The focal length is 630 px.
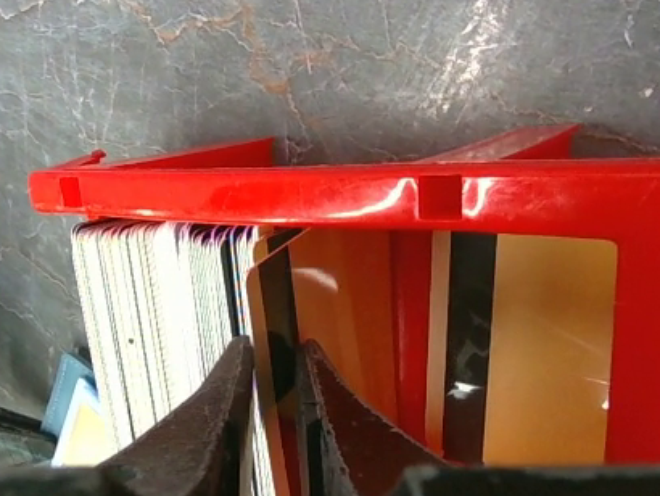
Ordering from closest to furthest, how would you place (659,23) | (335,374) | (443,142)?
(335,374), (659,23), (443,142)

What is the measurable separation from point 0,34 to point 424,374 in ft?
0.736

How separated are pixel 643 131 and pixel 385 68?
6.8cm

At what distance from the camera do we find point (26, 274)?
0.297m

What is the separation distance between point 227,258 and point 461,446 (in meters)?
0.096

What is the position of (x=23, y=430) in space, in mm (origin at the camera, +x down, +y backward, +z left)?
(91, -298, 152)

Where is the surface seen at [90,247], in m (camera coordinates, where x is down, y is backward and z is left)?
(0.000, -0.175, 0.068)

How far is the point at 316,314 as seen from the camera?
154 millimetres

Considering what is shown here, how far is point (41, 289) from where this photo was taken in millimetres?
294

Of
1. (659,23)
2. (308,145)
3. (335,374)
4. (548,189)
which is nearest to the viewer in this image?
(548,189)

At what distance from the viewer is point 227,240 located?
14.8cm

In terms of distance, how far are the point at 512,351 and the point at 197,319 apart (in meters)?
0.087

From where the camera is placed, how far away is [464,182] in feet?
0.335

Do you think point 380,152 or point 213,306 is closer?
point 213,306

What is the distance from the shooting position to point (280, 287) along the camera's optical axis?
14.2 centimetres

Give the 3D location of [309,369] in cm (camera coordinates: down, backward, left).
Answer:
(2.3, -12.0, 0.4)

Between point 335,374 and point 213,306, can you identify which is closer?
point 335,374

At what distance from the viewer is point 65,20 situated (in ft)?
0.793

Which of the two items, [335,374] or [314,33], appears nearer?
[335,374]

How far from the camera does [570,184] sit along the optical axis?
9.4 centimetres

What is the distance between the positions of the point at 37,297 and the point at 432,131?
0.215 metres

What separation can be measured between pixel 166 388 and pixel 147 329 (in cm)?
1.9

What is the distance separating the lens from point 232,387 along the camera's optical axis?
0.108 metres
